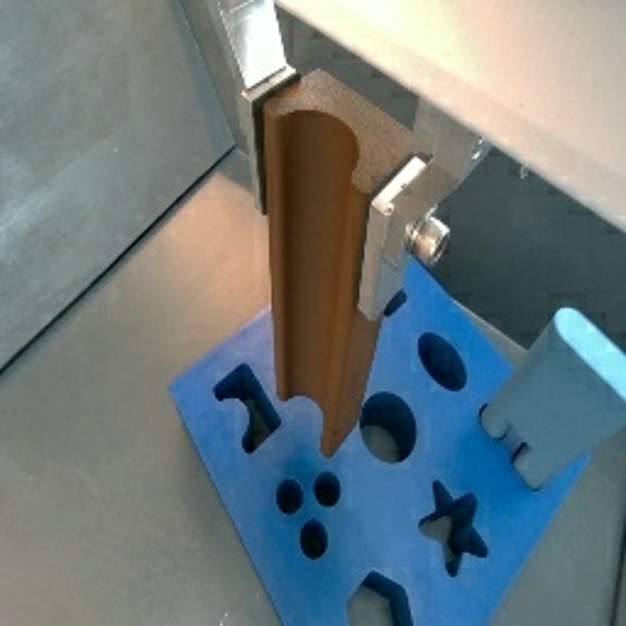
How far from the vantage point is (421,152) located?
0.358 ft

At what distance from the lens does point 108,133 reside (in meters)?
0.402

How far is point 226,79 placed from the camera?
18.25 inches

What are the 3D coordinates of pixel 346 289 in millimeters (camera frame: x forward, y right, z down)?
(133, 14, -6)

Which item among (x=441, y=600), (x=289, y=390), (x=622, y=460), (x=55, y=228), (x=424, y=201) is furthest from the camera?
(x=55, y=228)

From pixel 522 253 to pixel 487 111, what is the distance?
12.74 inches

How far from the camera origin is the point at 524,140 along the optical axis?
7.1 centimetres

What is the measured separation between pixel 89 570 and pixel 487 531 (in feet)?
0.942

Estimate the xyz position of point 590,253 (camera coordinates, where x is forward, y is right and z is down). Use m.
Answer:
(0.318, 0.239, -0.038)

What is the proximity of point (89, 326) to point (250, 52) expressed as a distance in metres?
0.325

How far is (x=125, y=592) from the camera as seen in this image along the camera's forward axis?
27.6 centimetres

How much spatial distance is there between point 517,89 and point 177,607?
30.9cm

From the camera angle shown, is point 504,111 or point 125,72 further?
point 125,72

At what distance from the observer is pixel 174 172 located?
1.449 ft

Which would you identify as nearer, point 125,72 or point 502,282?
point 502,282

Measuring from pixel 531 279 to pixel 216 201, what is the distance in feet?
1.112

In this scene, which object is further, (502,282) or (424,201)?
(502,282)

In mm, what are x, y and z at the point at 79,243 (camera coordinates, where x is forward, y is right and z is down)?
(381, -228, -53)

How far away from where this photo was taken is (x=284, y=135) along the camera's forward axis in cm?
12.6

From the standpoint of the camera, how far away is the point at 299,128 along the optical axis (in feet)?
0.415

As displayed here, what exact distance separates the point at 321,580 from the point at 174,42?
452mm

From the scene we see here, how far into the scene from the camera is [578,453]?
0.752 feet

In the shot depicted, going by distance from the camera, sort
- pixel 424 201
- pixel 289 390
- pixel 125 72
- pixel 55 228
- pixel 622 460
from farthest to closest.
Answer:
pixel 125 72 > pixel 55 228 > pixel 622 460 > pixel 289 390 > pixel 424 201
